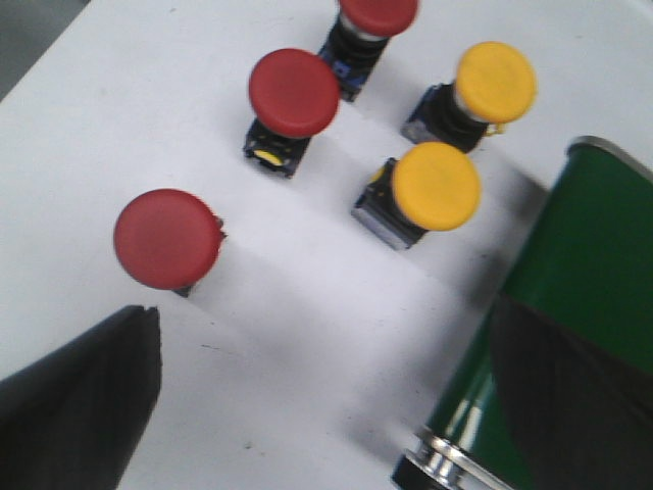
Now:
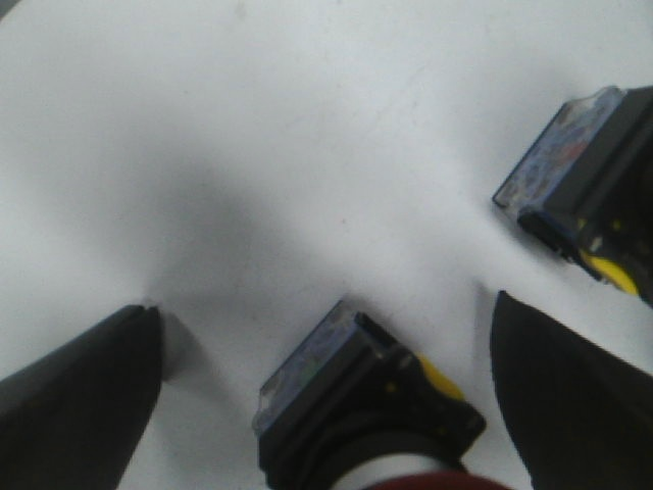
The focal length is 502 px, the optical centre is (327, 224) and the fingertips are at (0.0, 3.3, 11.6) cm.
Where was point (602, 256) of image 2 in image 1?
[257, 148]
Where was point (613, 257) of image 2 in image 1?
[261, 148]
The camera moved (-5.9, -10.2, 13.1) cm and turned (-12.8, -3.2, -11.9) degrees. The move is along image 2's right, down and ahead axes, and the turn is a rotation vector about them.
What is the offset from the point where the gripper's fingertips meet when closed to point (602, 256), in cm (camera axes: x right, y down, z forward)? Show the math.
Same point in image 1: (257, 148)
Lens distortion: small
Without the rotation = (257, 148) rotated by (12.8, 3.2, 11.9) degrees = (312, 18)
Shift in x = 312 - 602 = -290 px
Pixels from centre = 312 - 327 = -15 px
Depth = (focal length × move right - pixels from centre × move ahead) / shift = (502 × (-5.9) - (-15) × 13.1) / (-290) = (-2961.8 - (-196.5)) / (-290) = -2765.3 / (-290) = 9.5 cm
Right of the camera = (x - centre x) × depth / focal length = (602 - 327) × 9.5 / 502 = 5.2 cm
Down from the camera = (y - centre y) × depth / focal length = (256 - 224) × 9.5 / 502 = 0.6 cm
From the fingertips = (right, down, depth) - fingertips = (5.2, 0.6, 9.5) - (0.0, 3.3, 11.6) = (5.2, -2.7, -2.1) cm
Between the fingers? no
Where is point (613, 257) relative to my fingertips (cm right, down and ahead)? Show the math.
Same point in image 1: (261, 148)
Lens distortion: small
Without the rotation = (261, 148) rotated by (12.8, 3.2, 11.9) degrees = (316, 19)
Shift in x = 316 - 613 = -297 px
Pixels from centre = 316 - 327 = -11 px
Depth = (focal length × move right - pixels from centre × move ahead) / shift = (502 × (-5.9) - (-11) × 13.1) / (-297) = (-2961.8 - (-144.1)) / (-297) = -2817.7 / (-297) = 9.5 cm
Right of the camera = (x - centre x) × depth / focal length = (613 - 327) × 9.5 / 502 = 5.4 cm
Down from the camera = (y - centre y) × depth / focal length = (257 - 224) × 9.5 / 502 = 0.6 cm
From the fingertips = (right, down, depth) - fingertips = (5.4, 0.6, 9.5) - (0.0, 3.3, 11.6) = (5.4, -2.7, -2.1) cm
Between the fingers? no
